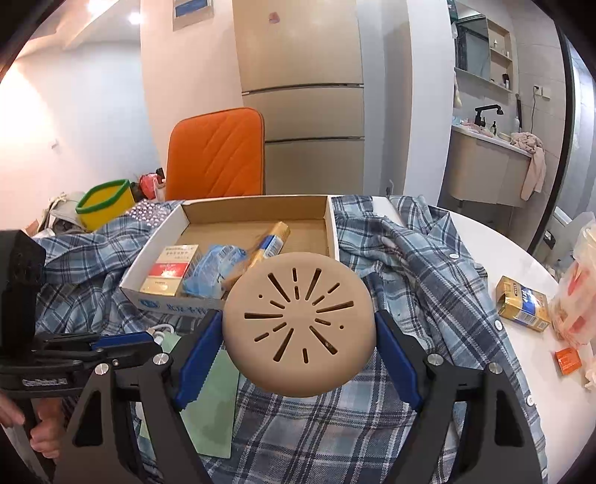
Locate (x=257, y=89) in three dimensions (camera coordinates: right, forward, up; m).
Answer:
(-0.173, 0.784, 0.684)

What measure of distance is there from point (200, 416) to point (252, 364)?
0.110m

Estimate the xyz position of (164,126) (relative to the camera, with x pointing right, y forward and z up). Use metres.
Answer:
(-0.996, 1.306, 0.931)

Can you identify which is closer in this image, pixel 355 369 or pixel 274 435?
pixel 355 369

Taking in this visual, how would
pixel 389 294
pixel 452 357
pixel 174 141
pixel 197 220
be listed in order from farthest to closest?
pixel 174 141, pixel 197 220, pixel 389 294, pixel 452 357

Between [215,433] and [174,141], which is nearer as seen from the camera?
[215,433]

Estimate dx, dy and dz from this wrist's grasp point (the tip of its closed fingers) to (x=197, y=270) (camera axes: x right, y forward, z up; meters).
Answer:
(-0.107, 0.096, 0.016)

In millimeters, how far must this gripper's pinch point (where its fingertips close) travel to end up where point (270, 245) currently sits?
118

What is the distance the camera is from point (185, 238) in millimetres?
325

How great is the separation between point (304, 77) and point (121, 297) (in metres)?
0.959

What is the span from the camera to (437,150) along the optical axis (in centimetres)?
92.5

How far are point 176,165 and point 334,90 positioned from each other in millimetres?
686

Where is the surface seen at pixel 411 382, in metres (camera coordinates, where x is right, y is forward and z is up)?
(0.040, 0.064, -0.046)

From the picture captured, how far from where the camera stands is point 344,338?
0.098 meters

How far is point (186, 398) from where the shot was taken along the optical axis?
0.202ft

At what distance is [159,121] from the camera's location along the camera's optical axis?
4.199 feet

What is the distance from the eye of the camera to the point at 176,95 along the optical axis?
3.815 feet

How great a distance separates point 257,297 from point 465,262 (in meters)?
0.240

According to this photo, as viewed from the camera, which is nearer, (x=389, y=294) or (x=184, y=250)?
(x=389, y=294)

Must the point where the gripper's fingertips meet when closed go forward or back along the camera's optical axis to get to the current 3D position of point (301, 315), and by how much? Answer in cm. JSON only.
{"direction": "back", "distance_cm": 2.1}

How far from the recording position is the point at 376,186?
1555 millimetres

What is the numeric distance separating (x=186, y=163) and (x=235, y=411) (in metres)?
0.583

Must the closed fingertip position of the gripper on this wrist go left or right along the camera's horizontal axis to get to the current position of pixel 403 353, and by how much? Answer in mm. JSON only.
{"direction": "right", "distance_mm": 40}

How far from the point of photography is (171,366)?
0.218 feet

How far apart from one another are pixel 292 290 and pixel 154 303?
180 millimetres

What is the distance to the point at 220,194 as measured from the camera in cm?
51.4

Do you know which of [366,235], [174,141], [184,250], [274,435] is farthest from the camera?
[174,141]
